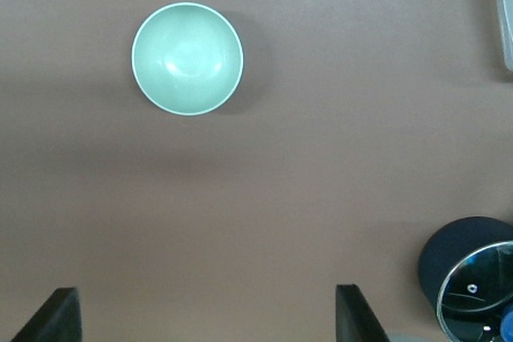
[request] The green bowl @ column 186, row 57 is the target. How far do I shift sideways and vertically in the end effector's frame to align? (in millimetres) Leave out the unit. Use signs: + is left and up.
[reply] (53, 110)
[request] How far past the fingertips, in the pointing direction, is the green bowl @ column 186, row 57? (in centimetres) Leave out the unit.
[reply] 42.1
